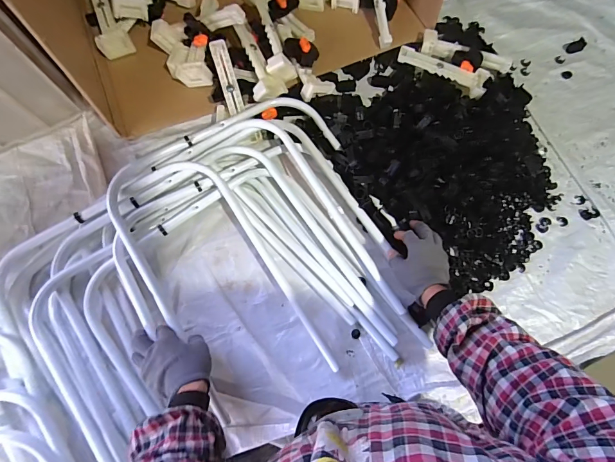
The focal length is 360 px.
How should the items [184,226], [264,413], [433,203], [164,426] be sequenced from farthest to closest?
[184,226] → [433,203] → [264,413] → [164,426]

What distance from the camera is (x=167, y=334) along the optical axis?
1.858 ft

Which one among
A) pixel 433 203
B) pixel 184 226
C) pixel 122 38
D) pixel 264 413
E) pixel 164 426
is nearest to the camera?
pixel 164 426

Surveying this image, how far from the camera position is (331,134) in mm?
692

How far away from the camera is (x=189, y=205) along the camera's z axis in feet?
2.201

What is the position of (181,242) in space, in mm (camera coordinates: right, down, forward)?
(-232, 21, 694)

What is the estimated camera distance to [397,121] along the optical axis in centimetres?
71.4

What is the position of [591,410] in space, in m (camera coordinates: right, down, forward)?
(0.249, 0.157, 0.294)

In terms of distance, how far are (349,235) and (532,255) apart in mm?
360

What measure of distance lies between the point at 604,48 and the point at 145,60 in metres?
1.070

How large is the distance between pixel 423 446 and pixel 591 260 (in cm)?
63.3

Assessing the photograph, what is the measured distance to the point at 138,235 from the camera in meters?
0.661

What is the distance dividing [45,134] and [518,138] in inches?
37.38

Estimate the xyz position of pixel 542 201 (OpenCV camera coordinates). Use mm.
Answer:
(474, -60, 685)

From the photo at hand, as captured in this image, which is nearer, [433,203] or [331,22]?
[433,203]

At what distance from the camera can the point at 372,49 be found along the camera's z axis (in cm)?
78.4

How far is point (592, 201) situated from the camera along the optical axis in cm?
68.3

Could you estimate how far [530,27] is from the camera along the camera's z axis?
0.825m

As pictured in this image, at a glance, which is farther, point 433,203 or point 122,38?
point 122,38

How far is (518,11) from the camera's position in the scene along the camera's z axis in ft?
2.715

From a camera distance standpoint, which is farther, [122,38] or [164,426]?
[122,38]

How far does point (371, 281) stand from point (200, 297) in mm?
302

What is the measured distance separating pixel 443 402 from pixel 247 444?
31.6 cm
